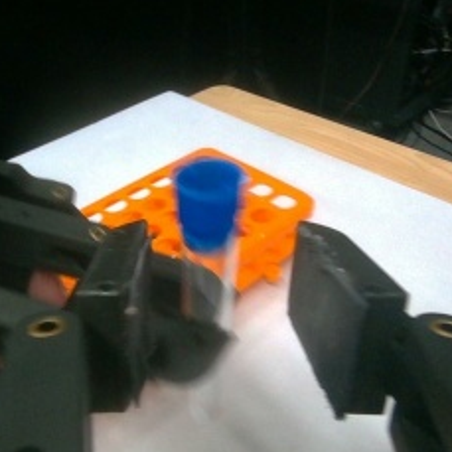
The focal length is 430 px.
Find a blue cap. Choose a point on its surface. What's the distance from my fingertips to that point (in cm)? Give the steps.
Where the fingertips would meet: pixel (213, 259), depth ≈ 11.2 cm
Blue cap: pixel (210, 178), depth ≈ 9.8 cm
Ahead = object depth - fingertip depth = 9.8 - 11.2 = -1.4 cm
Right of the fingertips ≈ -0.2 cm
Down from the fingertips ≈ -1.9 cm
Total distance = sqrt(ahead^2 + right^2 + down^2) = sqrt((-1.4)^2 + (-0.2)^2 + (-1.9)^2) = 2.4 cm
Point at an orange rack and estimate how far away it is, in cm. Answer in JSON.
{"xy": [117, 212], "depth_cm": 32.4}
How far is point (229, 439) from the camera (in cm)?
23.7
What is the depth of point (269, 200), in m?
0.32
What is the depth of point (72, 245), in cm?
14.0
